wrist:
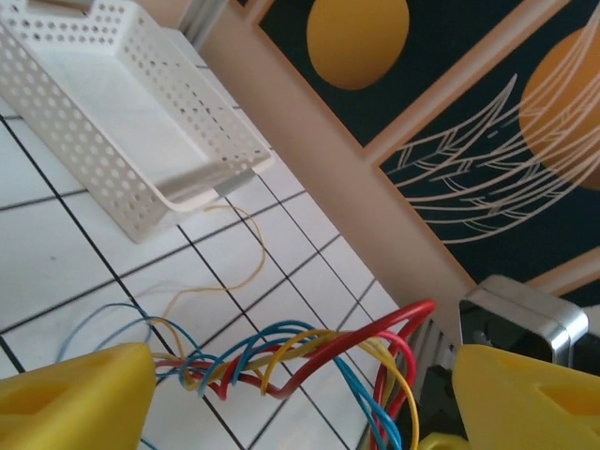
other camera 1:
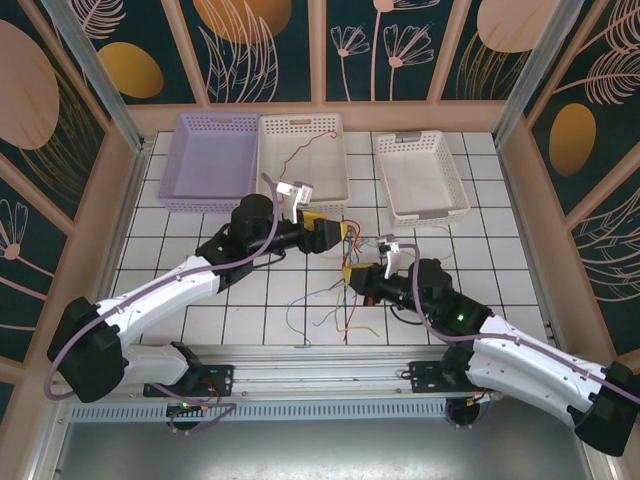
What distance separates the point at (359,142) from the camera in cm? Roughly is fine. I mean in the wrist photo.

67

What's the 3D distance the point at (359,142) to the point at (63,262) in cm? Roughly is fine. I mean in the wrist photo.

51

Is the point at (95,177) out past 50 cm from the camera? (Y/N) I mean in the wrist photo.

N.

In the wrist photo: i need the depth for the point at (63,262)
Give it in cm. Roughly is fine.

33

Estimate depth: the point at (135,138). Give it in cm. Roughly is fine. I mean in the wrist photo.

47

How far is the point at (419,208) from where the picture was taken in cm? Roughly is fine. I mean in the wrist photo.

66

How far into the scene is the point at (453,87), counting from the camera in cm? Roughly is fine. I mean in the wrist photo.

58

